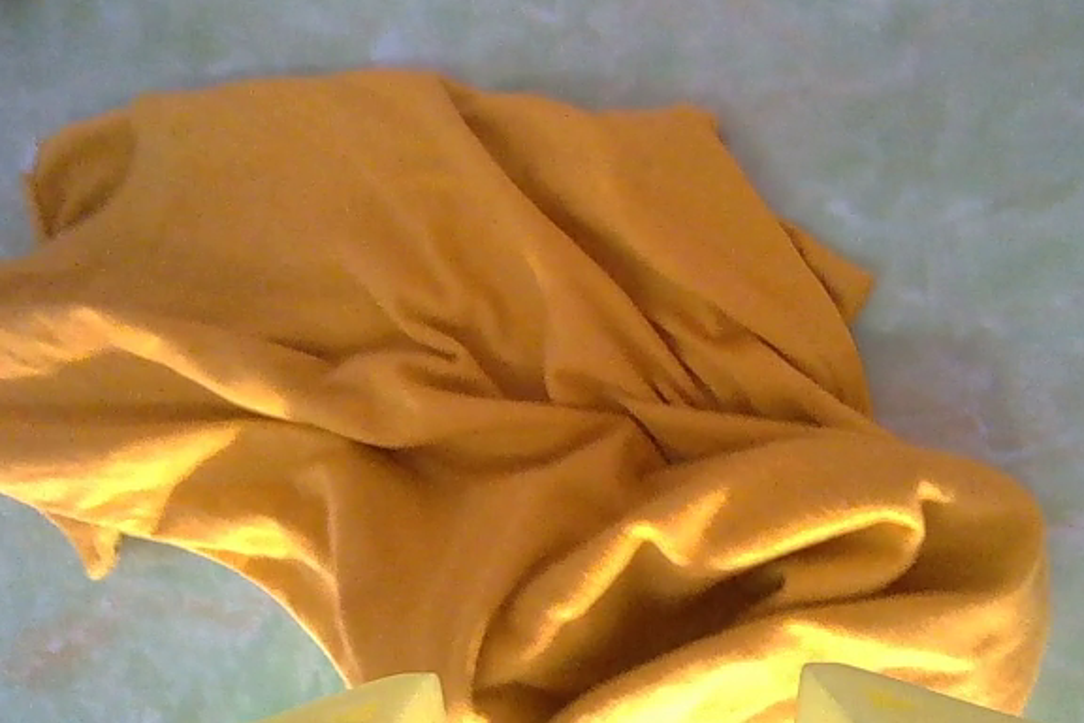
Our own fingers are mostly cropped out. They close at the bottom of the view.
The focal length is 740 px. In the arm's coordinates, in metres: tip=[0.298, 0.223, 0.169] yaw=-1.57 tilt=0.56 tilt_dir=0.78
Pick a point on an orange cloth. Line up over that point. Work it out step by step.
Orange cloth: at (478, 368)
Going straight down, the gripper lands at: (780, 539)
Error right in the picture ≈ -0.110 m
Error up in the picture ≈ 0.047 m
Picture right, in the arm's axes = (cos(yaw), sin(yaw)) = (cos(-1.57), sin(-1.57)) = (0.001, -1.000)
Picture up, in the arm's axes = (-sin(yaw), cos(yaw)) = (1.000, 0.001)
Move = error right · picture right + error up · picture up = -0.110 · (0.001, -1.000) + 0.047 · (1.000, 0.001) = (0.047, 0.110) m
Goal = tip + move = (0.298, 0.223) + (0.047, 0.110) = (0.345, 0.333) m
Distance to move = √(0.047² + 0.110²) = 0.120 m
Lined up already (within 0.02 m)? 0.120 ≥ 0.02, so no
